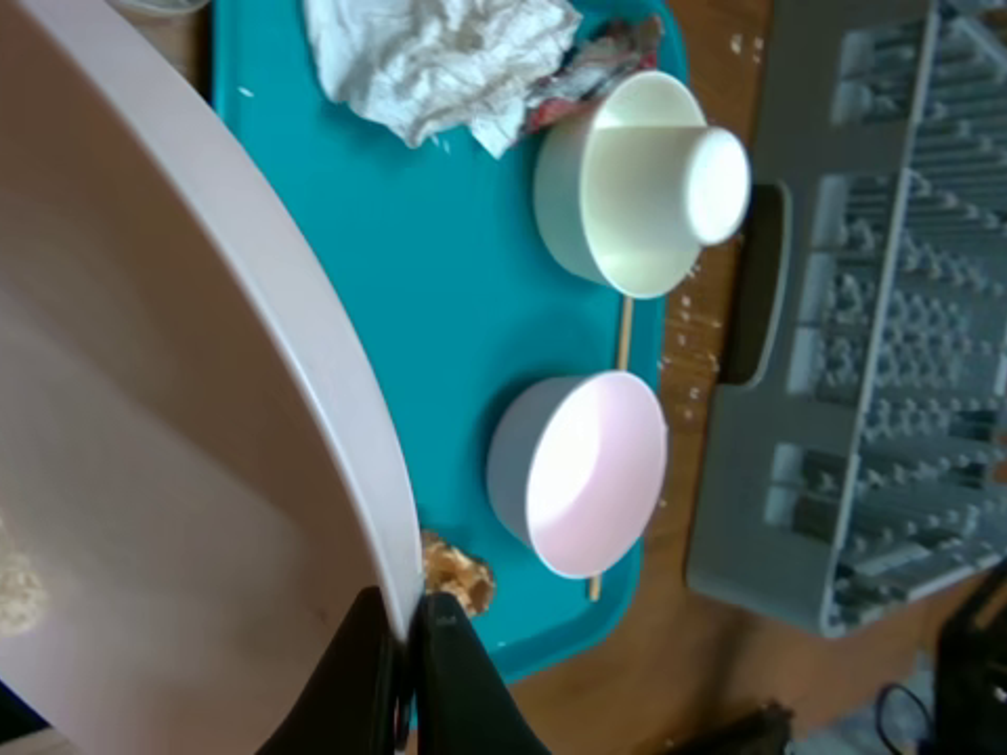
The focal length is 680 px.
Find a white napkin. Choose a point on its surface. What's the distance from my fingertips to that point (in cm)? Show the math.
Where the fingertips would meet: at (399, 620), depth ≈ 9.5 cm
White napkin: at (431, 63), depth ≈ 28.3 cm
Forward = object depth - fingertip depth = 28.3 - 9.5 = 18.8 cm
Right of the fingertips ≈ 1.1 cm
Down from the fingertips ≈ -16.5 cm
Distance = sqrt(forward^2 + right^2 + down^2) = sqrt(18.8^2 + 1.1^2 + (-16.5)^2) = 25.0 cm
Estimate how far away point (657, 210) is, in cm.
33.7
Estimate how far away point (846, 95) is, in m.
0.46
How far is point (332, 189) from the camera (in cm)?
31.0
